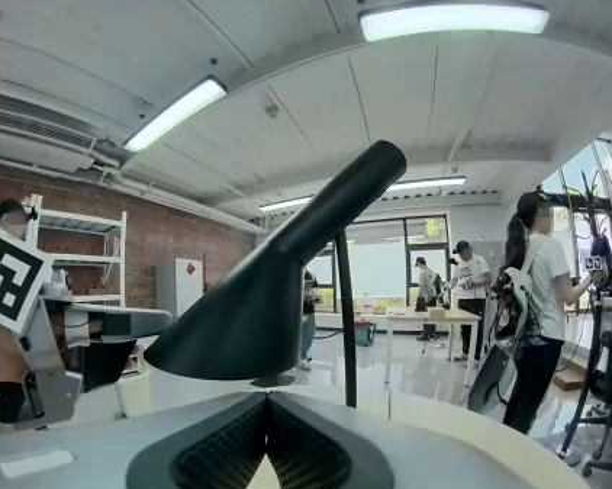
1. So how far away from us is the surface at [292, 169] in this picture (m)? Leave out the unit.
3.18
2. Taking depth into account, what's the distance between the surface at [403, 202] and the surface at [292, 169] (m)? Leave out the unit.
2.37
3. How far away from the viewer does the surface at [168, 245] sit (m)? Leave out the unit.
2.97
4. How far does the surface at [334, 171] lie from the point of view of this shot (m)? Leave out the unit.
3.07
5. distance from camera to the surface at [403, 202] (m)? Leave out the unit.
4.27
6. Where along the depth axis is the surface at [411, 145], counting from the camera (m)? Leave out the unit.
2.61
